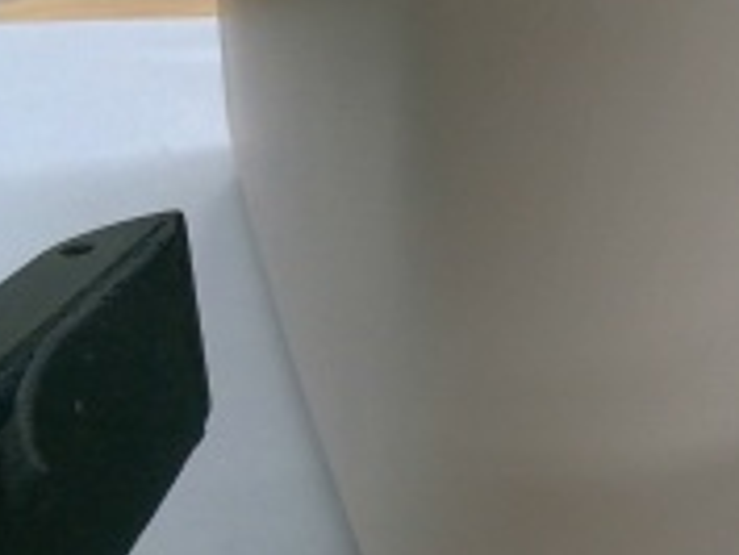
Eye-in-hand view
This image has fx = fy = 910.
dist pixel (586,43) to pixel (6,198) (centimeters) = 26.9
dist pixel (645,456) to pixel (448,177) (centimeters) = 4.4
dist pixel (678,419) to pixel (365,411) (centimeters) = 5.3
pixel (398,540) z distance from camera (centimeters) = 15.1
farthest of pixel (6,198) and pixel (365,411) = pixel (6,198)
